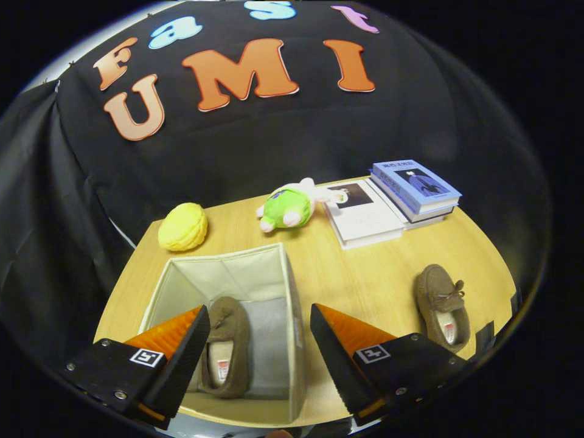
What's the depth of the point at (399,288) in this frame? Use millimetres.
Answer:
329 mm.
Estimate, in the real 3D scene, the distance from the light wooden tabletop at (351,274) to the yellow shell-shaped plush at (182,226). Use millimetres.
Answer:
441 mm.
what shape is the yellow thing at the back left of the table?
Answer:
rounded, like a puffy shell
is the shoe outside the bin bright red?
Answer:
no, it's brown
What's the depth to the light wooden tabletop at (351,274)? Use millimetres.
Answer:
381 mm.
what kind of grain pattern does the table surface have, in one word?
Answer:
wood
